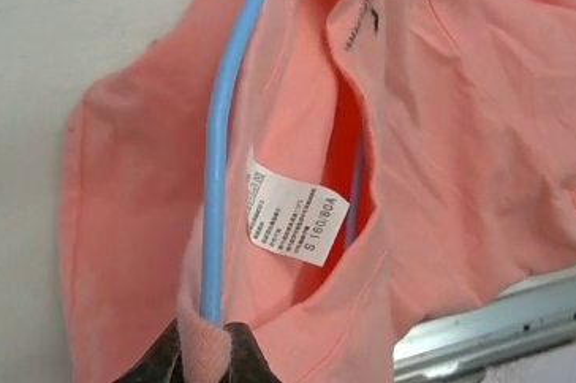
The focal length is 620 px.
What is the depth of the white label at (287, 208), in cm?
18.8
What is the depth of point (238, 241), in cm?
15.9
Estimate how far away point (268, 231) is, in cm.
18.4
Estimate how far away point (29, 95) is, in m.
0.34
